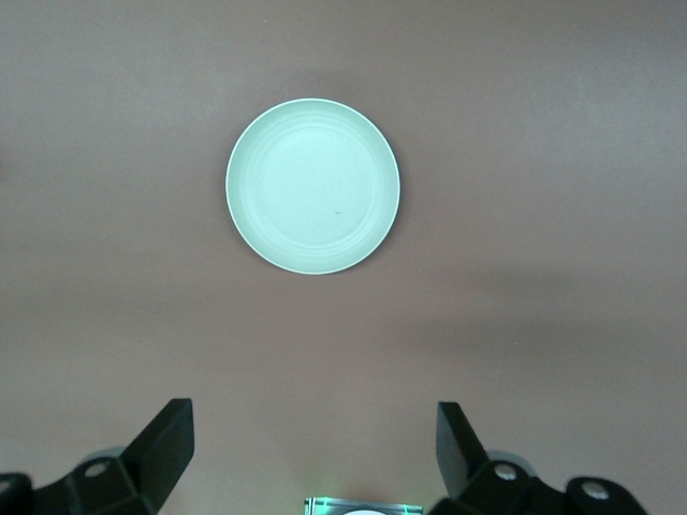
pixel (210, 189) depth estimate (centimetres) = 56.7
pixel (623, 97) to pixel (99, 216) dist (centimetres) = 71.8
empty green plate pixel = (313, 185)
